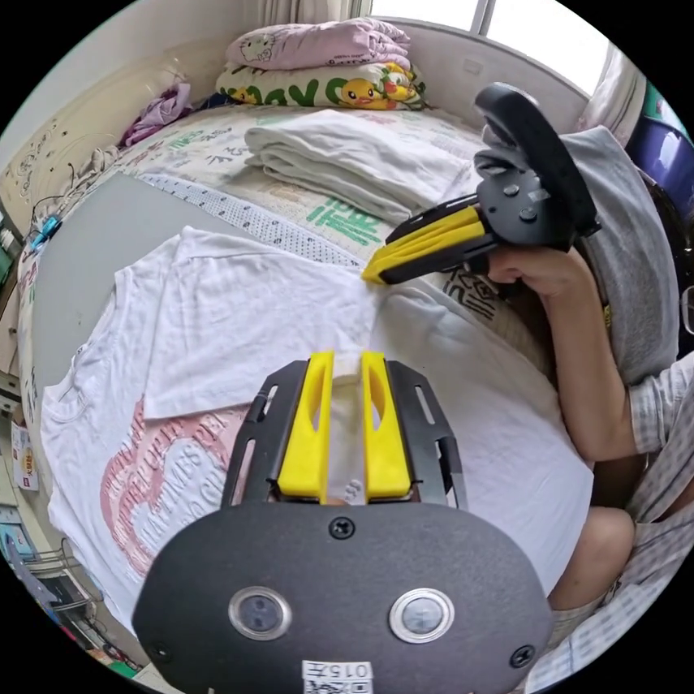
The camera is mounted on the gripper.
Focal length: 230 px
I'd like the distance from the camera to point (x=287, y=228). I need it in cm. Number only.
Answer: 24.7
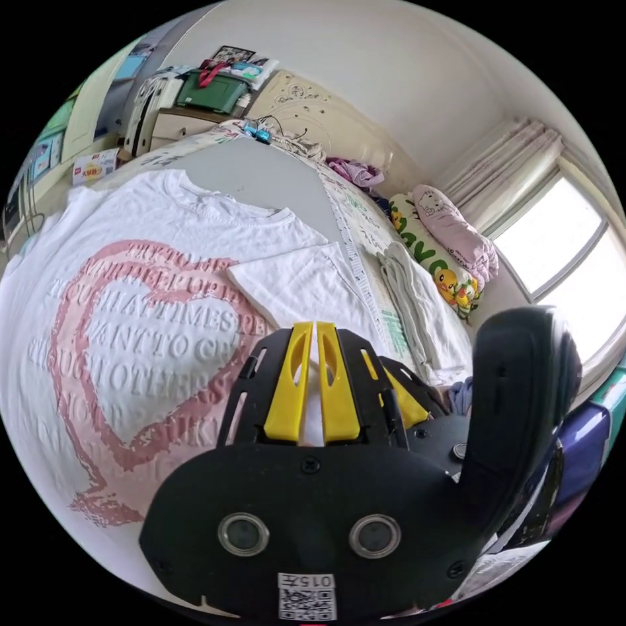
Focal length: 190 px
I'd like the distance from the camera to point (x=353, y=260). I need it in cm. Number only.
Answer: 38.1
